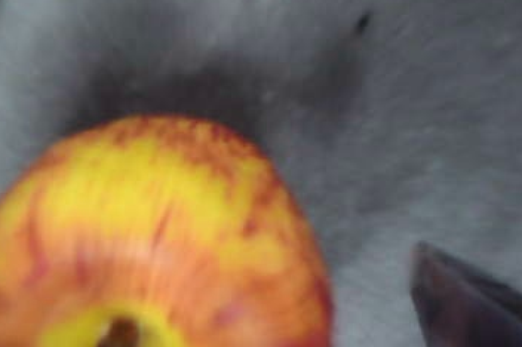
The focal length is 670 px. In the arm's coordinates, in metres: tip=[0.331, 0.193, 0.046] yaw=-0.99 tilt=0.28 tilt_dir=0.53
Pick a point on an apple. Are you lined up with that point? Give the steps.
Apple: pixel (138, 297)
Spot straight below the gripper: (183, 260)
Gap right in the picture ≈ -0.008 m
Gap up in the picture ≈ 0.003 m
Picture right, in the arm's axes = (cos(yaw), sin(yaw)) = (cos(-0.99), sin(-0.99)) = (0.549, -0.836)
Picture up, in the arm's axes = (-sin(yaw), cos(yaw)) = (0.836, 0.549)
Move = gap right × picture right + gap up × picture up = -0.008 × (0.549, -0.836) + 0.003 × (0.836, 0.549) = (-0.002, 0.008) m
New position = tip + move = (0.331, 0.193) + (-0.002, 0.008) = (0.329, 0.201) m
Distance to move = √((-0.002)² + 0.008²) = 0.008 m
Lined up (within 0.02 m)? 0.008 < 0.02, so yes
